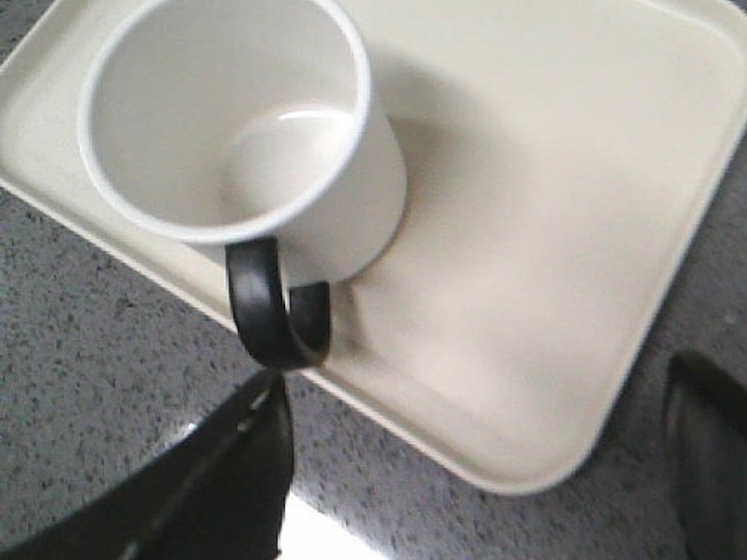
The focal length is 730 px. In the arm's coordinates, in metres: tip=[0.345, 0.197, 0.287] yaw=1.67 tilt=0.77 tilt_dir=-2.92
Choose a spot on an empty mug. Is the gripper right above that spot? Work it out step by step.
Empty mug: pixel (245, 122)
Spot straight below the gripper: (539, 478)
Gap right in the picture ≈ -0.122 m
Gap up in the picture ≈ 0.150 m
Picture right, in the arm's axes = (cos(yaw), sin(yaw)) = (cos(1.67), sin(1.67)) = (-0.099, 0.995)
Picture up, in the arm's axes = (-sin(yaw), cos(yaw)) = (-0.995, -0.099)
Move = gap right * picture right + gap up * picture up = -0.122 * (-0.099, 0.995) + 0.150 * (-0.995, -0.099) = (-0.137, -0.136) m
New position = tip + move = (0.345, 0.197) + (-0.137, -0.136) = (0.208, 0.061) m
Distance to move = sqrt((-0.137)^2 + (-0.136)^2) = 0.193 m
Lined up (within 0.02 m)? 0.193 >= 0.02, so no
